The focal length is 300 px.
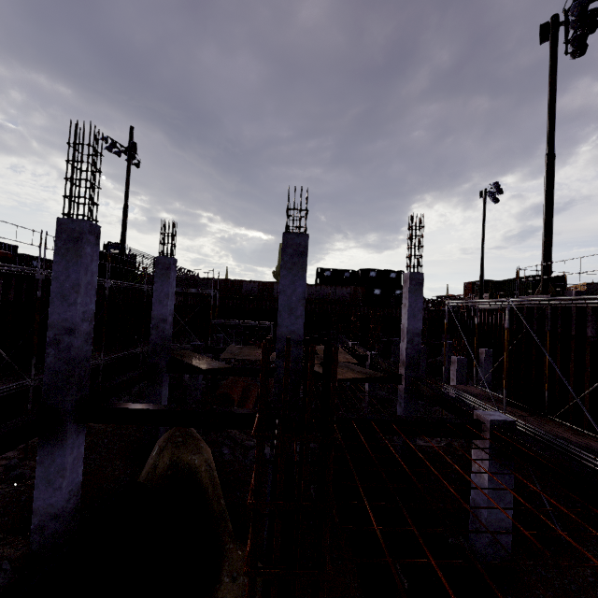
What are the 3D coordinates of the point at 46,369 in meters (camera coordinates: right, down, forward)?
(-5.51, 1.54, 6.52)

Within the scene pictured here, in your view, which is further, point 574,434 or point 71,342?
point 574,434

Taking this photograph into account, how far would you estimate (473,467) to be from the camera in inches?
290

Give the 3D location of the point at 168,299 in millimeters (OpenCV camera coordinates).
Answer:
(-5051, 18, 11586)

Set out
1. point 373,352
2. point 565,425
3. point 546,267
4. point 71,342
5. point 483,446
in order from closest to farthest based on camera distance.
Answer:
1. point 71,342
2. point 483,446
3. point 565,425
4. point 546,267
5. point 373,352

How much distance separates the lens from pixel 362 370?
12336mm

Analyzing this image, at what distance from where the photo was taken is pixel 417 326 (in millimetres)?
11930

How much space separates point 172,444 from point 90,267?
16.8 feet

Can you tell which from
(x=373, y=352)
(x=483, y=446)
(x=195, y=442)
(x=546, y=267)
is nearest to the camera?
(x=483, y=446)

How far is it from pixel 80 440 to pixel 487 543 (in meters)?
9.62

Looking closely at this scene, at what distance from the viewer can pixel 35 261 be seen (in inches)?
1120

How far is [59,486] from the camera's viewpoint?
6465 millimetres

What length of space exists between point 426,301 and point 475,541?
60173 millimetres

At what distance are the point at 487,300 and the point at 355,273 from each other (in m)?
33.1

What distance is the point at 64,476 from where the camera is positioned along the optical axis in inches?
255

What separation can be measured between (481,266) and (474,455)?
83.4 ft

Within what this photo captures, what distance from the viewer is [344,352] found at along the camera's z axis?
56.0 feet

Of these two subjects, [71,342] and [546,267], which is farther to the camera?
[546,267]

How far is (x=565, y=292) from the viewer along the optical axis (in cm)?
1180

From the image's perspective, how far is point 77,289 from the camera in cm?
659

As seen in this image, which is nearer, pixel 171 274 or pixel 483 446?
pixel 483 446

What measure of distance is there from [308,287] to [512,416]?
30.0 meters

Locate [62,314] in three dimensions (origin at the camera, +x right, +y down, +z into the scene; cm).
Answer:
(-520, 34, 657)
